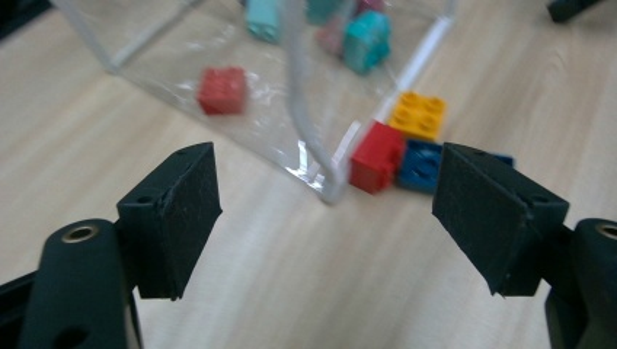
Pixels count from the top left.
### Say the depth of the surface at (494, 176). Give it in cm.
8.1 centimeters

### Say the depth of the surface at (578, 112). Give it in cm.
21.6 centimeters

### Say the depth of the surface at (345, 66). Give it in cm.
26.4 centimeters

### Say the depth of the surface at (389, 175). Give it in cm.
18.6 centimeters

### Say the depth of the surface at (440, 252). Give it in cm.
18.0 centimeters

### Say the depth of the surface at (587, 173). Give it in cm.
19.4 centimeters

